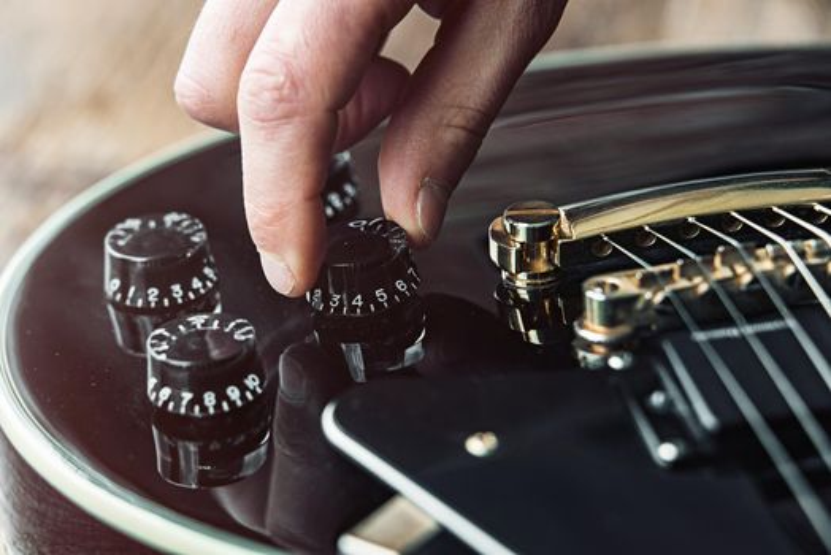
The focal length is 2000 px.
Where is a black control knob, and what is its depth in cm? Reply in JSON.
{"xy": [208, 400], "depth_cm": 39.4}
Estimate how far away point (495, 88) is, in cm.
44.3
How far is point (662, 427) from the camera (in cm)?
35.9
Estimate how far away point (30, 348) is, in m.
0.433
